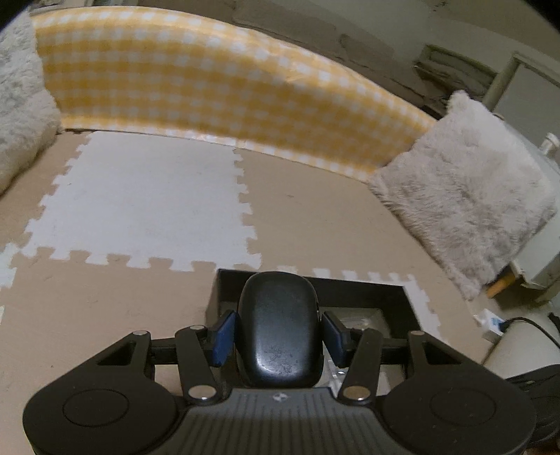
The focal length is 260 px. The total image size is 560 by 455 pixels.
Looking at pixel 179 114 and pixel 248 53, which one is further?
pixel 179 114

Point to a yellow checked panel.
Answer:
(209, 91)

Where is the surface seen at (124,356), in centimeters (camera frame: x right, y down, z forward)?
(-5.8, 3.8, 8.1)

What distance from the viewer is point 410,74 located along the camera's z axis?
1.50 metres

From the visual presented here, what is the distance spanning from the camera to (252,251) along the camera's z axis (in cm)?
31.5

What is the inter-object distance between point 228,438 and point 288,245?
0.31m

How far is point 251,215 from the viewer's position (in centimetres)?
36.0

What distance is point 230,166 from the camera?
0.42m

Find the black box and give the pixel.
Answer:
(315,285)

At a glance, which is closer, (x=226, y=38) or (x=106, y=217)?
(x=106, y=217)

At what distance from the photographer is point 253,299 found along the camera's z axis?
0.14 meters

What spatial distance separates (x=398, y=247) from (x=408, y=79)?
70.97 inches

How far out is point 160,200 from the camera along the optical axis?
1.028 ft

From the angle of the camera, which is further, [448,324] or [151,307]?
[448,324]

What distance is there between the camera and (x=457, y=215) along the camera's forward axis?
43.0 centimetres

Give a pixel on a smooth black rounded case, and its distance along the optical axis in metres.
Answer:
(280,329), 0.130 metres

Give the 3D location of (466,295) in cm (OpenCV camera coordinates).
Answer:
(40.2, 8.6, 45.2)

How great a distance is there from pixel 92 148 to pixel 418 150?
2.143 ft

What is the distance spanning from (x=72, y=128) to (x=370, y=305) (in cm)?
59.2

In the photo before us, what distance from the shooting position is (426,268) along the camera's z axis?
0.45 m
